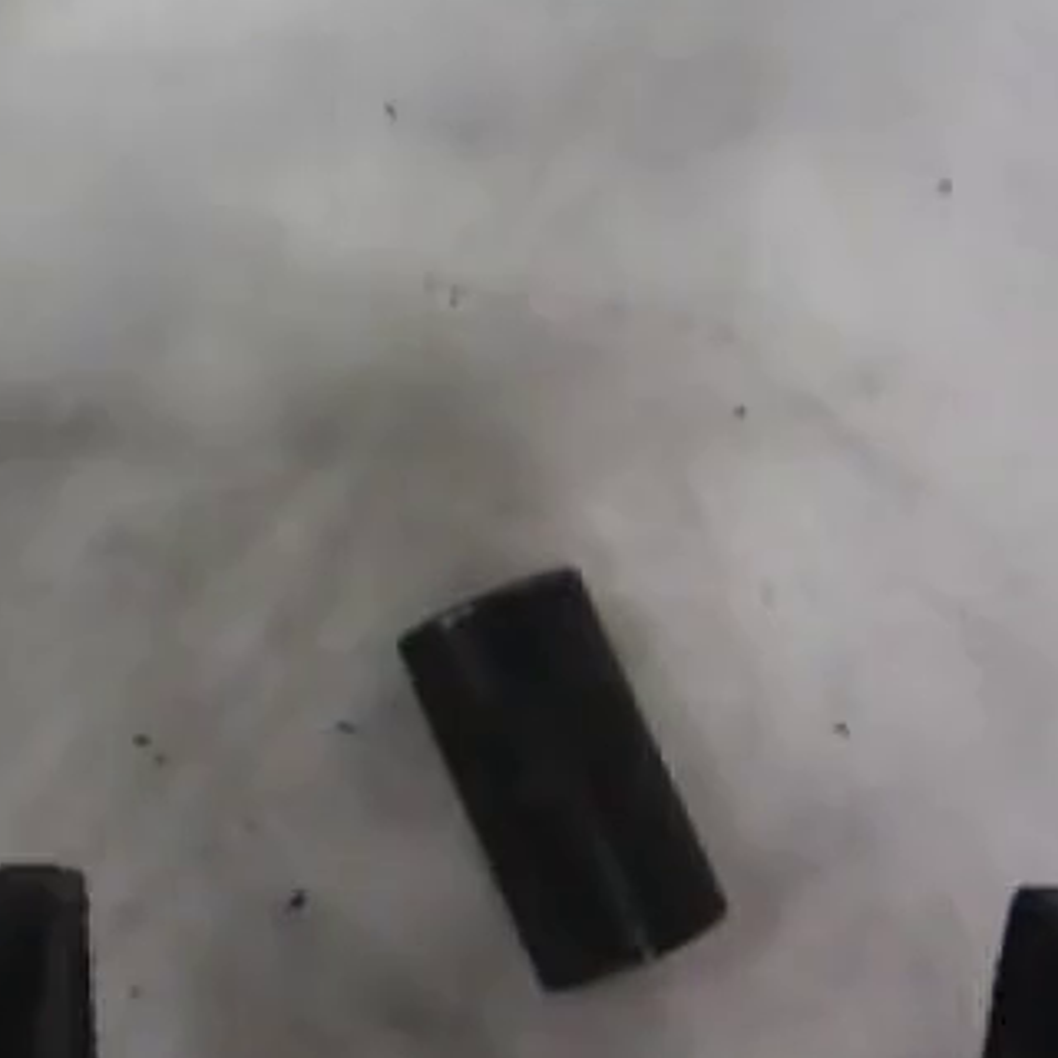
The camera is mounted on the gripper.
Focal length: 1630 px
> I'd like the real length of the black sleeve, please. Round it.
4 cm
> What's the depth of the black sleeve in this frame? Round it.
14 cm
